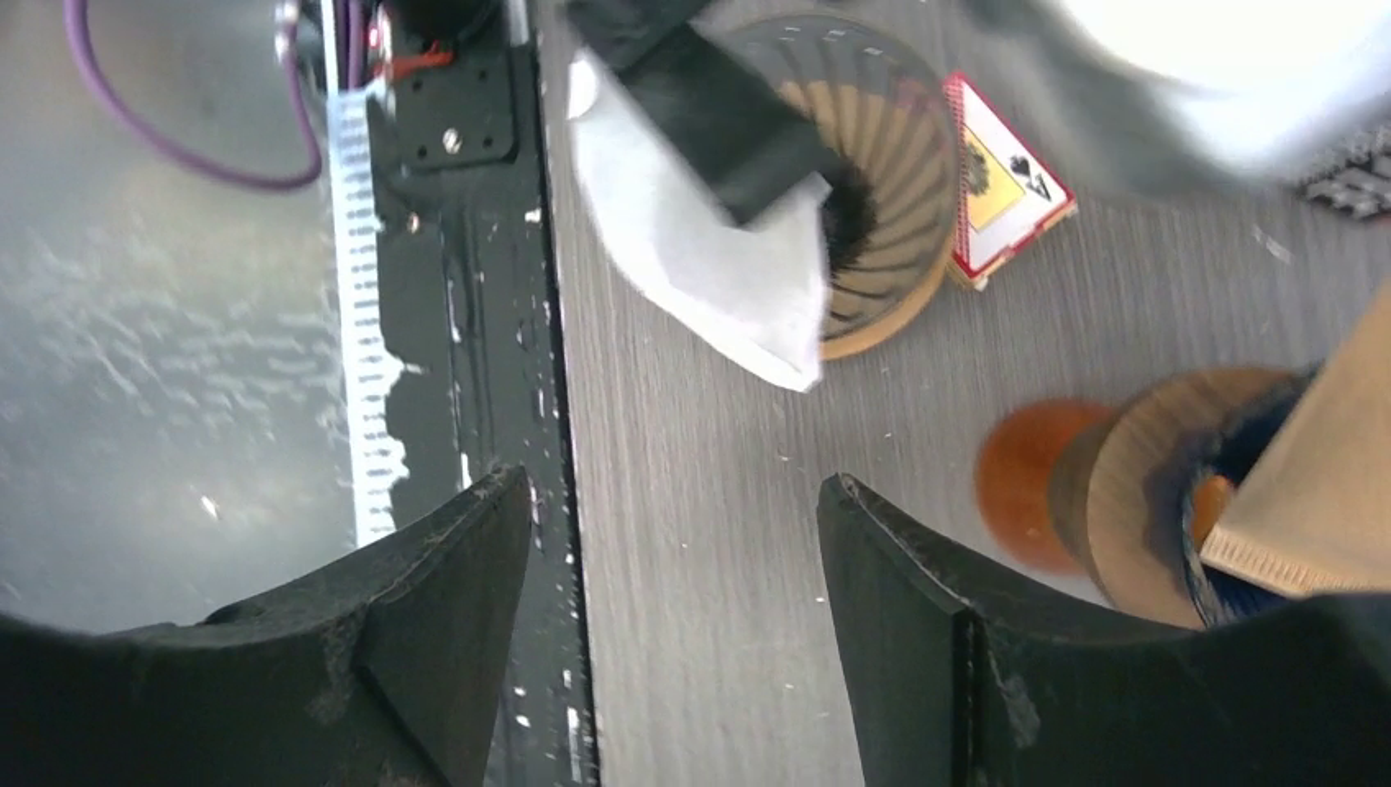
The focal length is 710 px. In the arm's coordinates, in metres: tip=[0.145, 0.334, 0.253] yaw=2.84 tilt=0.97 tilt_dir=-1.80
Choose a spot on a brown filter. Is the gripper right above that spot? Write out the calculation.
Brown filter: pixel (1030, 438)
Going straight down, the gripper lands at: (728, 474)
Offset right in the image ≈ 0.151 m
Offset up in the image ≈ 0.018 m
Image right, in the arm's axes = (cos(yaw), sin(yaw)) = (cos(2.84), sin(2.84)) = (-0.955, 0.297)
Image up, in the arm's axes = (-sin(yaw), cos(yaw)) = (-0.297, -0.955)
Move = offset right × image right + offset up × image up = 0.151 × (-0.955, 0.297) + 0.018 × (-0.297, -0.955) = (-0.150, 0.028) m
Goal = tip + move = (0.145, 0.334) + (-0.150, 0.028) = (-0.005, 0.362) m
Distance to move = √((-0.150)² + 0.028²) = 0.153 m
Lined up (within 0.02 m)? 0.153 ≥ 0.02, so no
